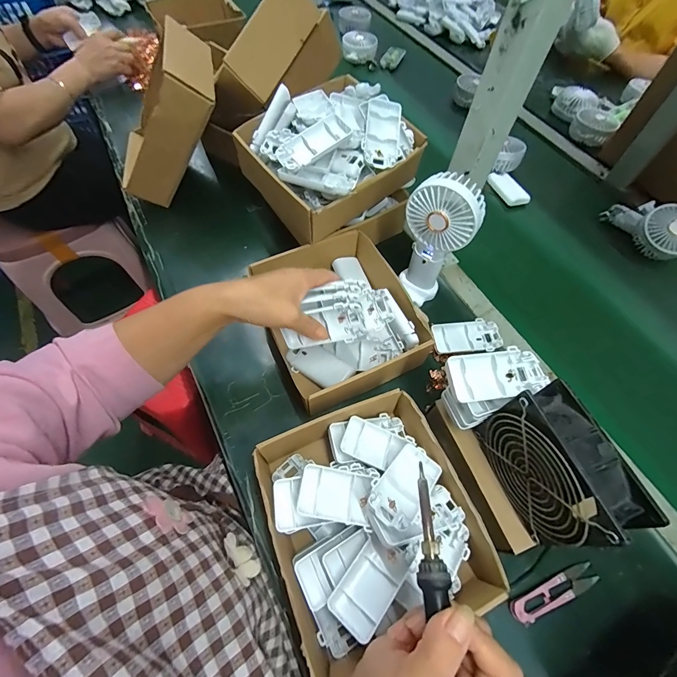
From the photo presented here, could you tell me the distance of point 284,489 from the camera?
331 mm

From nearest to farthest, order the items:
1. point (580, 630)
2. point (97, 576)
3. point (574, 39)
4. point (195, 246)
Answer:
point (97, 576)
point (580, 630)
point (195, 246)
point (574, 39)

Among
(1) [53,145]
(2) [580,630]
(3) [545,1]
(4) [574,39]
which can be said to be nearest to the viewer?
(3) [545,1]

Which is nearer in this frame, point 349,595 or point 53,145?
point 349,595

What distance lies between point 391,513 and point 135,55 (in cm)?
104.5

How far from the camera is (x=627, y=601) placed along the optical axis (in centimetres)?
35.6

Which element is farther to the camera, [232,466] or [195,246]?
[195,246]

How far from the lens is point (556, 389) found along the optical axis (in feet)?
0.982

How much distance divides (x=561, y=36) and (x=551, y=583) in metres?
1.283

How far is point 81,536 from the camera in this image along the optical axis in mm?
209

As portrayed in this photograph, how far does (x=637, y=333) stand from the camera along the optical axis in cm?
61.2

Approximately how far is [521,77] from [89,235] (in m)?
1.078

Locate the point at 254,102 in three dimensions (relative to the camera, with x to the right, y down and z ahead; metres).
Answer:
(-0.135, -0.380, 0.551)

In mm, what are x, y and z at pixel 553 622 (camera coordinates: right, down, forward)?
(226, 300, 361)

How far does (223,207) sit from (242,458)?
45.0cm

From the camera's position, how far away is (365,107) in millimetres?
462

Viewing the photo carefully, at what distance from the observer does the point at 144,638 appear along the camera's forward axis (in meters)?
0.205

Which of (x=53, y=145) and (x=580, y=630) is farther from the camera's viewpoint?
(x=53, y=145)

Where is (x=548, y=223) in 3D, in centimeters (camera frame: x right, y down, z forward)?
(40.0, -22.0, 65.3)

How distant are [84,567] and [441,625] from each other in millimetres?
214

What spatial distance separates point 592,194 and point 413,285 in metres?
0.467

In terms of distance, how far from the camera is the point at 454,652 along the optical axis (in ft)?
0.664

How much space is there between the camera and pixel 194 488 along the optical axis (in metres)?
0.447
